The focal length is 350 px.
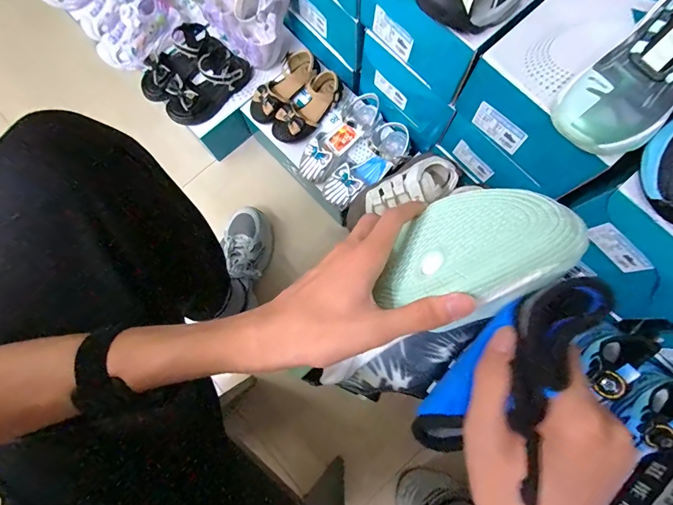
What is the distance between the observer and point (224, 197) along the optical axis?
86.9cm

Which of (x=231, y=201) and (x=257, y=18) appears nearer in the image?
(x=257, y=18)

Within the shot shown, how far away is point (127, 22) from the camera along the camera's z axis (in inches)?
28.78

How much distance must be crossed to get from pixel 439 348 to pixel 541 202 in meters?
0.13

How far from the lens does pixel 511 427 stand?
7.52 inches

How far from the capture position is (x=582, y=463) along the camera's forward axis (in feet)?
0.57

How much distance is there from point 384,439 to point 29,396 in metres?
0.71

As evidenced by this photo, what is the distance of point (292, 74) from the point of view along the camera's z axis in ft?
2.45

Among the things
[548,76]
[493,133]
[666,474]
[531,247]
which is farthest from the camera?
[666,474]

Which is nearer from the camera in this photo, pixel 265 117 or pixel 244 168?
pixel 265 117

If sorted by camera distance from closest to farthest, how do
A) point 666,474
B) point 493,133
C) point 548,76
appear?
1. point 548,76
2. point 493,133
3. point 666,474

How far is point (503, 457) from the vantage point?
0.626ft

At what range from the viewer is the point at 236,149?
86.9 centimetres

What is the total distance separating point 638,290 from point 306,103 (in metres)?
0.67

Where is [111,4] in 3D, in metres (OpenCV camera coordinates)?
(-0.486, -0.536, 0.748)

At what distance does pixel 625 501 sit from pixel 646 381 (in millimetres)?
300

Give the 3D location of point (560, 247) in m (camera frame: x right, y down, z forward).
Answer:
(0.131, -0.003, 0.202)

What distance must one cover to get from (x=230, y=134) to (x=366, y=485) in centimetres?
84.7

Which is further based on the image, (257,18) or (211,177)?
(211,177)

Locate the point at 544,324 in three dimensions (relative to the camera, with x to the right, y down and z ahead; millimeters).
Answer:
(121, 42, 201)

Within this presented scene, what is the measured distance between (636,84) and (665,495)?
718mm

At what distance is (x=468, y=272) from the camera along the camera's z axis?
21.9 centimetres

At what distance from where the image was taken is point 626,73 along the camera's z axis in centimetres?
35.6
